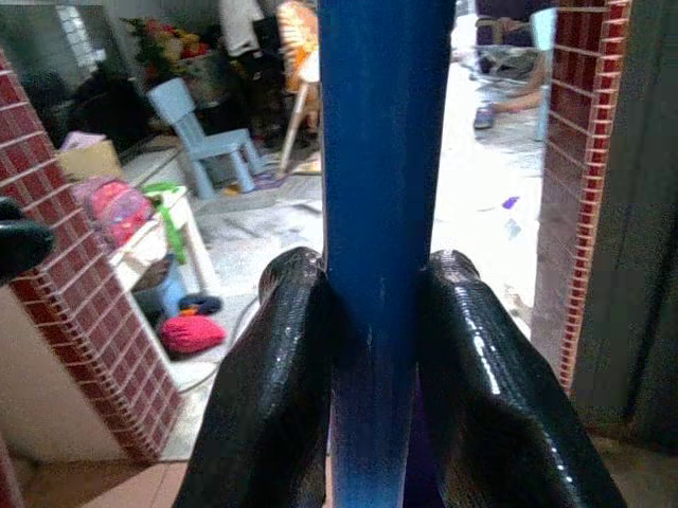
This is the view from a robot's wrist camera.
How far is point [378, 248] from me, looking through this camera?
(A) 1.5 in (B) 2.9 in
B
How far is point [198, 334] from me, looking through this camera?
(A) 49.9 in (B) 86.6 in
A
How far is point [179, 305] from me, looking through this camera?
(A) 32.2 in (B) 57.0 in (C) 101.0 in
B
How far is point [23, 196] from me, looking through this camera?
(A) 18.9 in (B) 28.8 in
B
How far is point [73, 196] from me, looking through this camera?
(A) 18.8 in (B) 33.4 in
B
How far is point [50, 156] from me, looking through this camera?
(A) 31.6 in (B) 46.6 in
A
